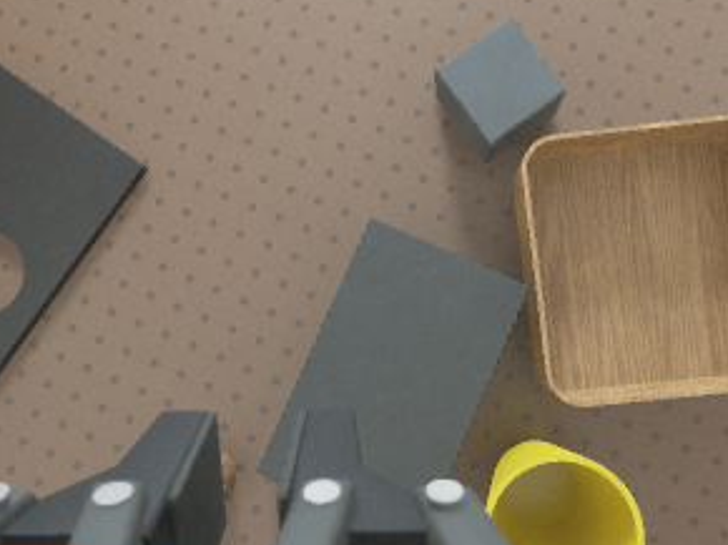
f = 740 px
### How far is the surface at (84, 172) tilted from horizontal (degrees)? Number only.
0

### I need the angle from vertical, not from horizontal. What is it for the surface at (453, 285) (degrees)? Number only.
90

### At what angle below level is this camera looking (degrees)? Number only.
83

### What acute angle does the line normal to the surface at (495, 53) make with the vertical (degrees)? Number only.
0

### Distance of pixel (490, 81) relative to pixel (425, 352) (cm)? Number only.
14.7

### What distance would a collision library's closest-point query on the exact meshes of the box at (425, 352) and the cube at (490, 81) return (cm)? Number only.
5.9

